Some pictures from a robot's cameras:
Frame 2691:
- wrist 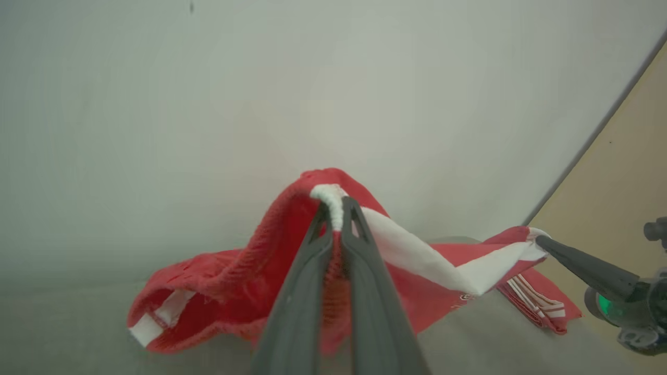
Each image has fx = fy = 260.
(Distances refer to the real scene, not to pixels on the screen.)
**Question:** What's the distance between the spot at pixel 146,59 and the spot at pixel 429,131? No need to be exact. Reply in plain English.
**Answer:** About 50 cm, straight-line.

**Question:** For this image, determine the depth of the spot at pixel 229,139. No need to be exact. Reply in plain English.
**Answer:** Roughly 35 cm.

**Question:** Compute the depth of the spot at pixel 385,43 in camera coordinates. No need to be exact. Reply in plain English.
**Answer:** About 39 cm from the camera.

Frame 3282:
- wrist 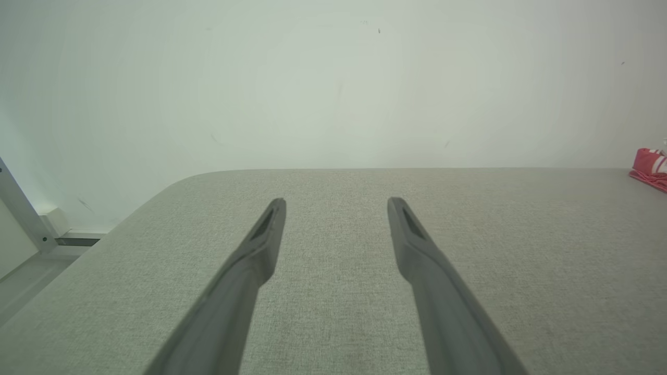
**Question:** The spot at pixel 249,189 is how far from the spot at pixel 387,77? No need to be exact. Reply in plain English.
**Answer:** Just about 40 cm.

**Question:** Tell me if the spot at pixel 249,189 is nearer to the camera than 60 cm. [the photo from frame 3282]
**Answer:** Yes

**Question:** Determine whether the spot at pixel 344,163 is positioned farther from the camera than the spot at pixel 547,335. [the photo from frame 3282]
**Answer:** Yes

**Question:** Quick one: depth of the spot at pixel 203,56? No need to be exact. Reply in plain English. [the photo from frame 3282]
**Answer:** It's about 56 cm away.

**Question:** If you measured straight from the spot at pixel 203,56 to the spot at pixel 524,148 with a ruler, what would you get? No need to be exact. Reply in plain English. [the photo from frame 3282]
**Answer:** Roughly 82 cm in a straight line.

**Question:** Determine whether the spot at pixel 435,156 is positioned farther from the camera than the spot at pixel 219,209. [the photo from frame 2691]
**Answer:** Yes

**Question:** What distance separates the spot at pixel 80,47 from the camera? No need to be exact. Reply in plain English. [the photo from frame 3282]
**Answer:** I'd say 54 cm.

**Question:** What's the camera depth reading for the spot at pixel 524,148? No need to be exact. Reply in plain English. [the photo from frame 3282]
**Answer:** That's 65 cm.

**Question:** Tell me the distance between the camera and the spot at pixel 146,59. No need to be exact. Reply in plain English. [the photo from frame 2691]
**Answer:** I'd say 26 cm.

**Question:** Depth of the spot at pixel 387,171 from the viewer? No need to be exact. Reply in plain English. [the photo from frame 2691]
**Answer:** The depth is 55 cm.

